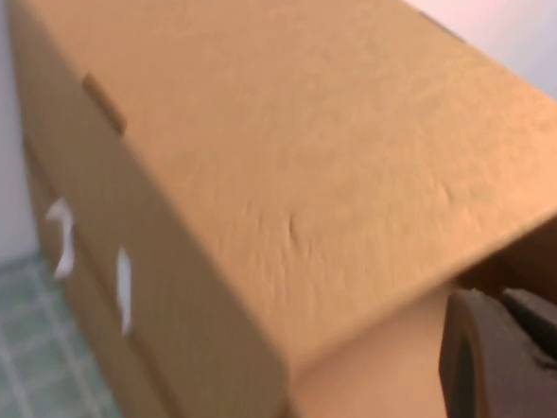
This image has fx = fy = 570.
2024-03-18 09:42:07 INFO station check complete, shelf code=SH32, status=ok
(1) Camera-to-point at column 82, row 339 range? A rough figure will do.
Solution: 502 mm
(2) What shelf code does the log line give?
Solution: The log line gives the shelf code SH32.
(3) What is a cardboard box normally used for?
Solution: It is normally used for packing, storing or shipping things.
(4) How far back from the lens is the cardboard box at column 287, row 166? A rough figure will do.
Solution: 283 mm
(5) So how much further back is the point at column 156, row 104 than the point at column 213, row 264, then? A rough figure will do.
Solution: 63 mm
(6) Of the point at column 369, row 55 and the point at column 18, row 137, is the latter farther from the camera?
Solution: yes
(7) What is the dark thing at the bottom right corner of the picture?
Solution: Part of the gripper
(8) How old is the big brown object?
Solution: Can't tell from the photo
